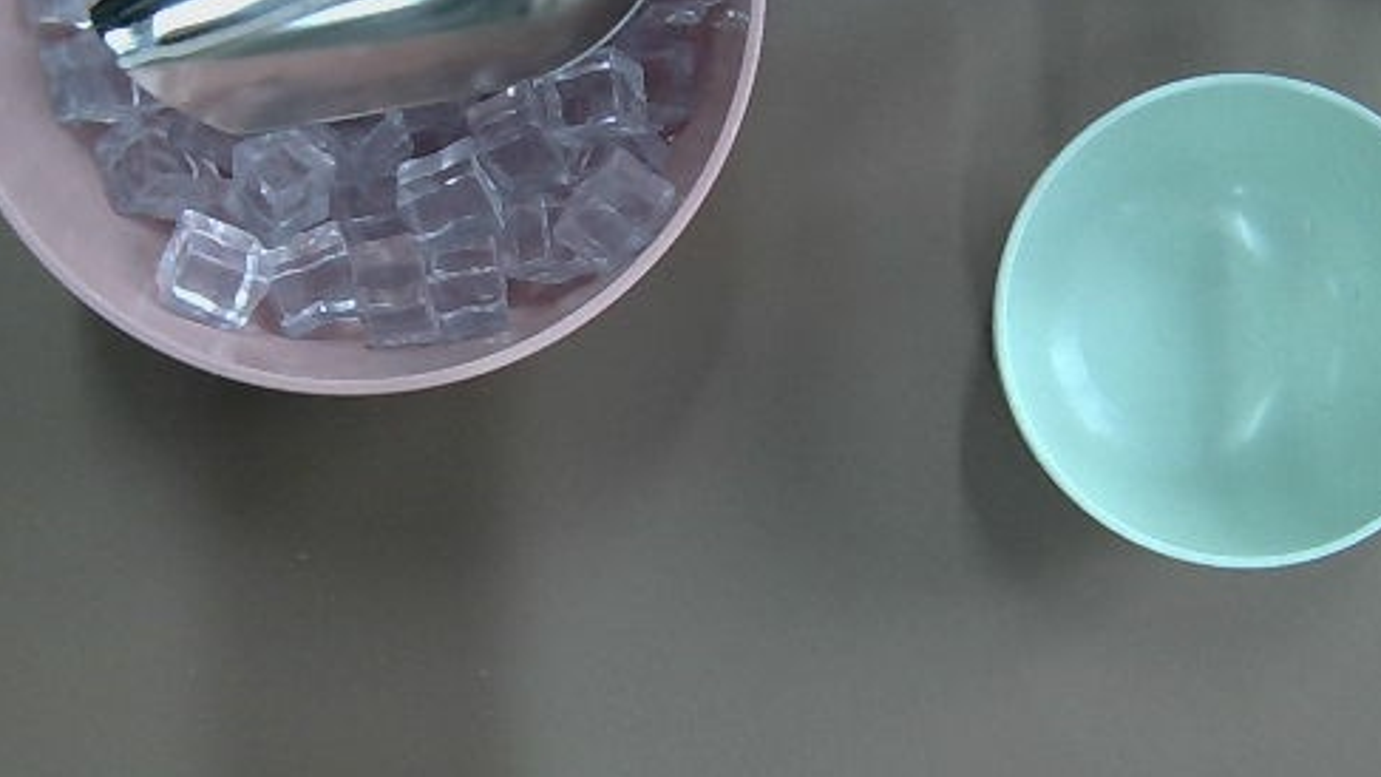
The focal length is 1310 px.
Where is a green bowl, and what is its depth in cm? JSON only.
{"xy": [1246, 290], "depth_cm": 39.7}
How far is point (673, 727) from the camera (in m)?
0.402
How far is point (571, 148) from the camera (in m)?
0.346
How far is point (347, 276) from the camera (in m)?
0.354
